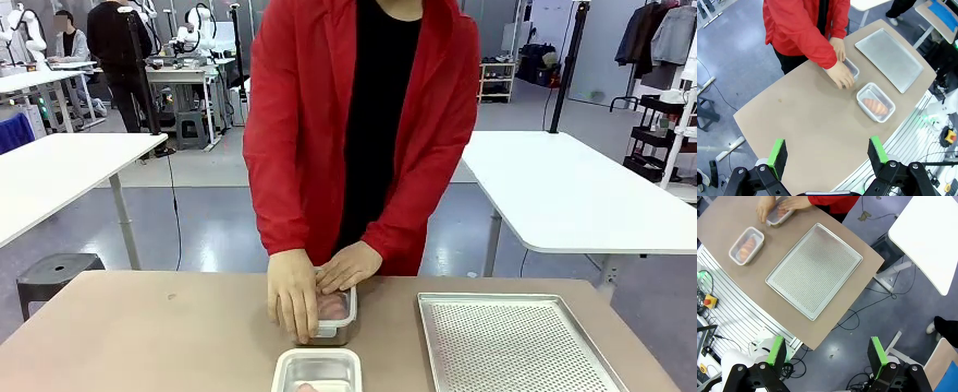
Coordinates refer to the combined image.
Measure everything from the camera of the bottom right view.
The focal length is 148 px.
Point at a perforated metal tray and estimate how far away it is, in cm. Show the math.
Pixel: (815, 269)
Edges: (790, 251), (838, 290)
Apparent size = sqrt((838 - 790)^2 + (290 - 251)^2) = 62 px
Real size ≈ 30.9 cm
Distance = focal length * real size / apparent size = 148 * 30.9 / 62 = 73.8 cm
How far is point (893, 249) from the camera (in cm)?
125.0
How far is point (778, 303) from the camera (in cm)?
68.4
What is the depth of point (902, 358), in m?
1.232
